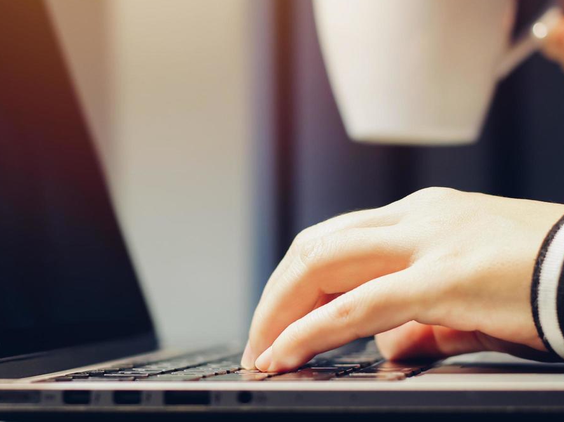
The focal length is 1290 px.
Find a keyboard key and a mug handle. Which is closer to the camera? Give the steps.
Keyboard key: at (393, 367), depth: about 35.9 cm
Mug handle: at (547, 14), depth: about 62.2 cm
Depths: 35.9 < 62.2
Closer: keyboard key
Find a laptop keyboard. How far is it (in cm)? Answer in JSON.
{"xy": [233, 370], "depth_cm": 34.7}
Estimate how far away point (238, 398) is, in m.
0.290
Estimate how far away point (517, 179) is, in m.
0.755
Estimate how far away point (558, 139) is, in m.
0.750
